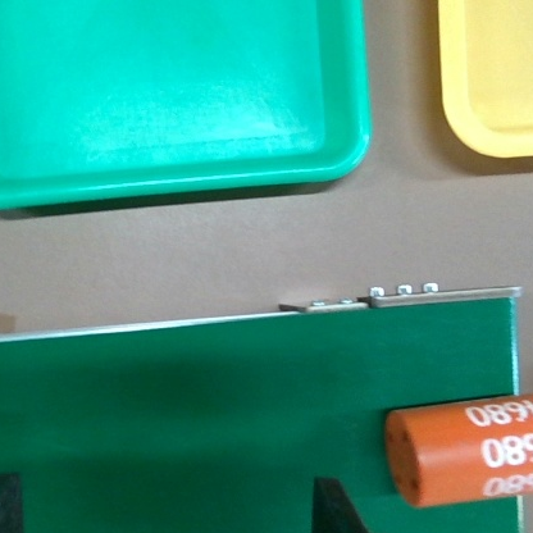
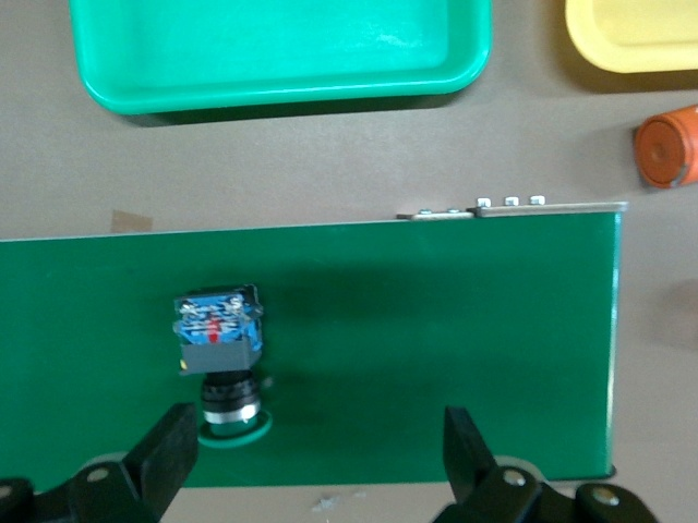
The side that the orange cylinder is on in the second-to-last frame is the right.
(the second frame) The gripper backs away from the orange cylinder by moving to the left.
